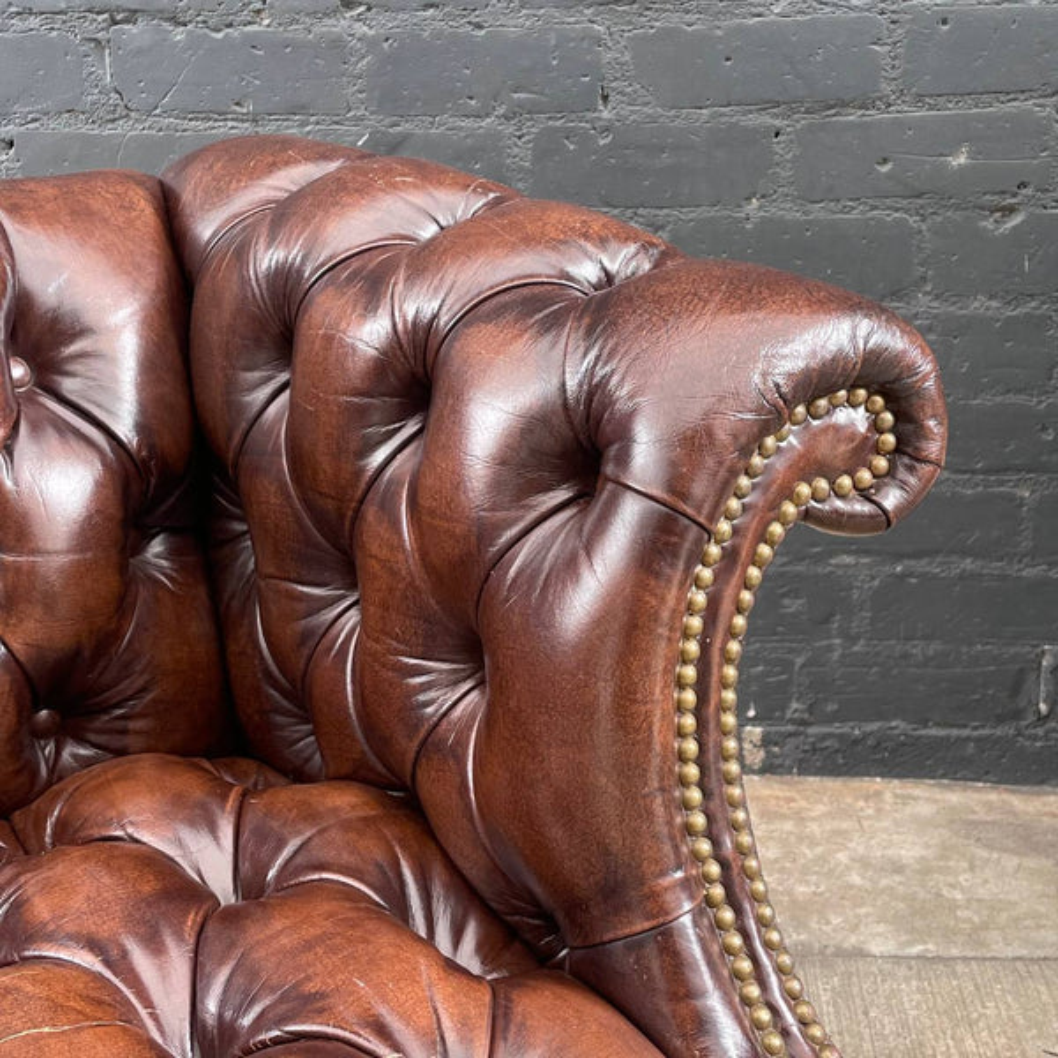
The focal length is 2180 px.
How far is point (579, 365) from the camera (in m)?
1.053
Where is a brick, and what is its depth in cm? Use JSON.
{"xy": [762, 60], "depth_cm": 176.0}
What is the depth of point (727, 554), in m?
1.034
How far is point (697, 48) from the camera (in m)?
1.759
